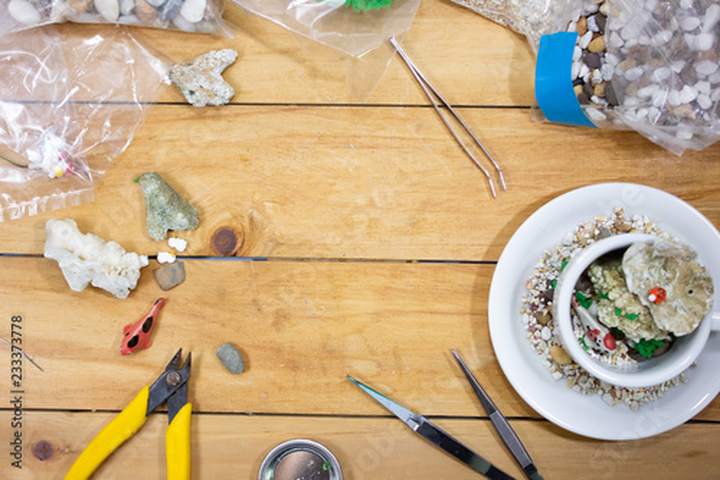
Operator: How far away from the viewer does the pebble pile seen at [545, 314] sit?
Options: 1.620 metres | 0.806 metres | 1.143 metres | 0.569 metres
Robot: 0.569 metres
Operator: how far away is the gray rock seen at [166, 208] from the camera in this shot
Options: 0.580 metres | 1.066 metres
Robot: 0.580 metres
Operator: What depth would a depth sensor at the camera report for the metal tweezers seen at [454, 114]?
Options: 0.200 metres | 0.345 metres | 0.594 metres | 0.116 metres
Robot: 0.594 metres
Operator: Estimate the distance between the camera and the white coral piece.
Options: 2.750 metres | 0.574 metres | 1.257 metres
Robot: 0.574 metres
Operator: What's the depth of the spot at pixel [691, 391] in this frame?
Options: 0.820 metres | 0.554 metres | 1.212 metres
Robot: 0.554 metres
